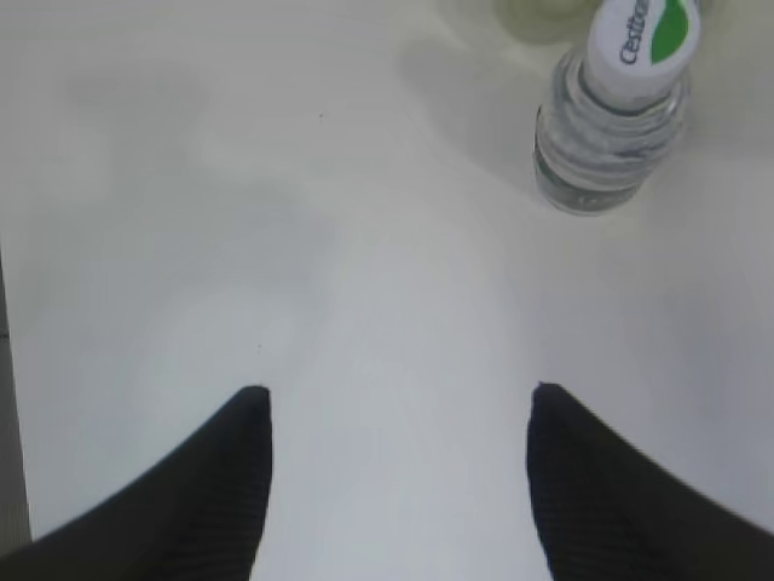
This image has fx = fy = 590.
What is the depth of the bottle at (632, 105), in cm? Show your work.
Real size ≈ 5.0 cm
Edges: (550, 90), (683, 115)
Size in the image = √((683 − 550)² + (115 − 90)²) = 135 px
Depth = focal length × real size ÷ size in the image = 590 × 5.0 ÷ 135 = 21.9 cm
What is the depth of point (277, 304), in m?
0.395
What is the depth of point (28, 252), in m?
0.444
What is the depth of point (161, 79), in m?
0.428
